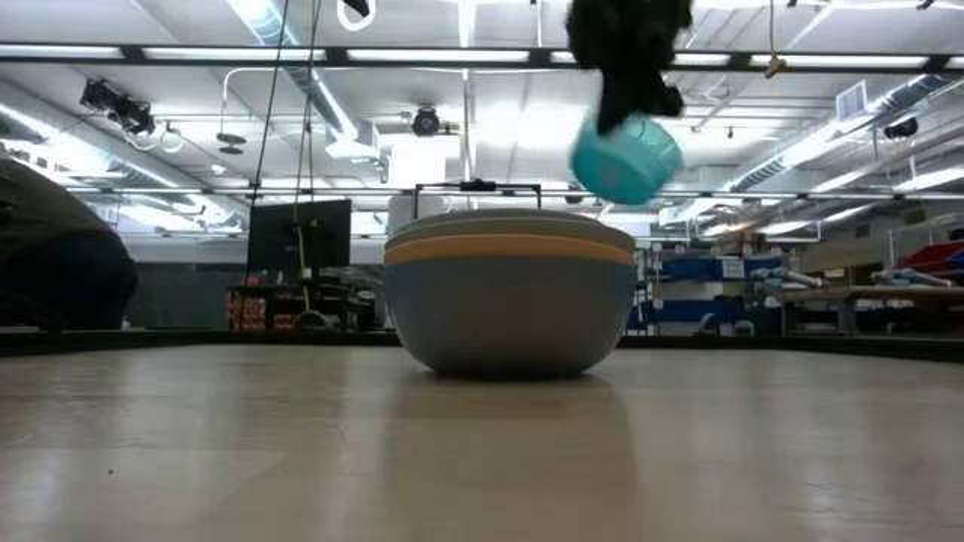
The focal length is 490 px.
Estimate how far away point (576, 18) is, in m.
0.496
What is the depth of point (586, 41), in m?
0.513
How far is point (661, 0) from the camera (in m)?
0.462
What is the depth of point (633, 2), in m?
0.401
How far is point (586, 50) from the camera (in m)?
0.526
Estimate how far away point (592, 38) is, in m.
0.508
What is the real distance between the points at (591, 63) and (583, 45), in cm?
2.8
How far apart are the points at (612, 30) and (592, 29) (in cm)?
3.8
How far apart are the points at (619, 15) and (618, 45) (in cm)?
2.7
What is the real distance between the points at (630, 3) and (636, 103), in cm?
9.7
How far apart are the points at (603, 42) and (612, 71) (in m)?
0.055
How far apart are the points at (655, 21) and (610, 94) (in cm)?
7.5
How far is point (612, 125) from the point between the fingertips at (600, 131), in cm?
1.3
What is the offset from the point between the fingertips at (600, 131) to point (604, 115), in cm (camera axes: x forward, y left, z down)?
-0.7, -0.3, -1.4
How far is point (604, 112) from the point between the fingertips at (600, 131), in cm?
1.9
